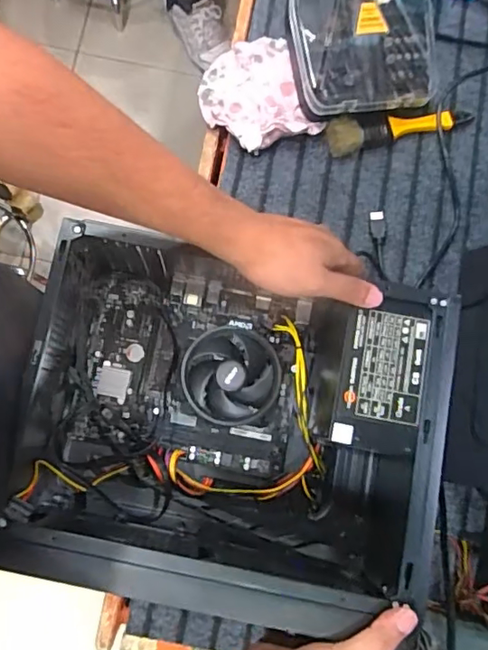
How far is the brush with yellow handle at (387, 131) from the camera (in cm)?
66.6
